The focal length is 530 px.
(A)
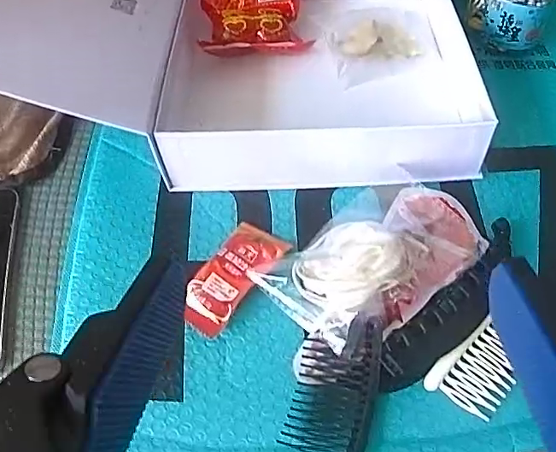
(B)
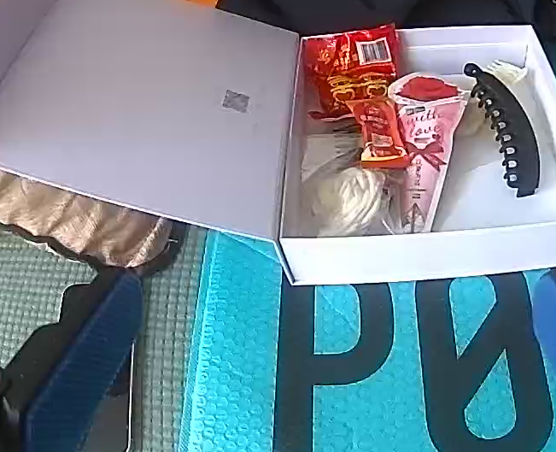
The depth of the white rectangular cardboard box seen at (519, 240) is 36 centimetres.
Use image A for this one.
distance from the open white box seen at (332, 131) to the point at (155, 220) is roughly 15 centimetres
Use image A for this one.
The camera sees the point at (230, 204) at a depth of 40 centimetres.
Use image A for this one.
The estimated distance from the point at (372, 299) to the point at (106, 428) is 26 centimetres.
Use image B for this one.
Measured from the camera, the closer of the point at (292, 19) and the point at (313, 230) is the point at (313, 230).
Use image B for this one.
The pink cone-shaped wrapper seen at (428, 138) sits 45 centimetres from the camera.
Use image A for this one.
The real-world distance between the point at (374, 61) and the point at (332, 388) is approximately 29 centimetres.
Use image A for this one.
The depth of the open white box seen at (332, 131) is 35 centimetres.
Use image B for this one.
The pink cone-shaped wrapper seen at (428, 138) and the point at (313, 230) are 13 centimetres apart.
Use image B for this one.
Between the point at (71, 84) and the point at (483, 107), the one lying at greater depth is the point at (483, 107).
